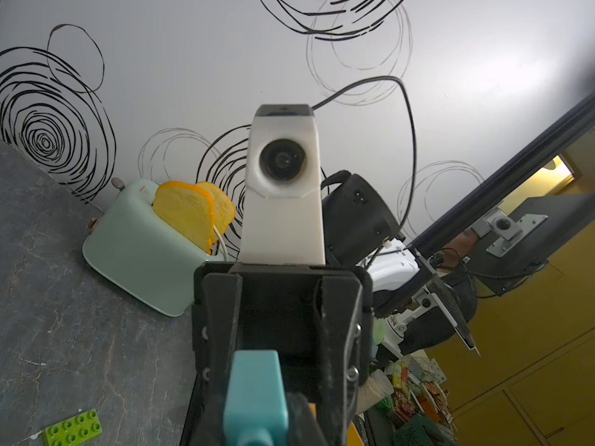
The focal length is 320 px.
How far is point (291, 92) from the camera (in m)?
0.644
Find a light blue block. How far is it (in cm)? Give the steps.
Pixel: (254, 405)
Edge pixels: (223, 430), (287, 429)
Apparent size = sqrt((287 - 223)^2 + (430 - 429)^2) = 64 px
Actual size: about 1.6 cm
Distance from the camera = focal length * actual size / apparent size = 320 * 1.6 / 64 = 8.0 cm
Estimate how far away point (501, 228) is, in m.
0.688
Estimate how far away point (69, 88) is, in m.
0.671
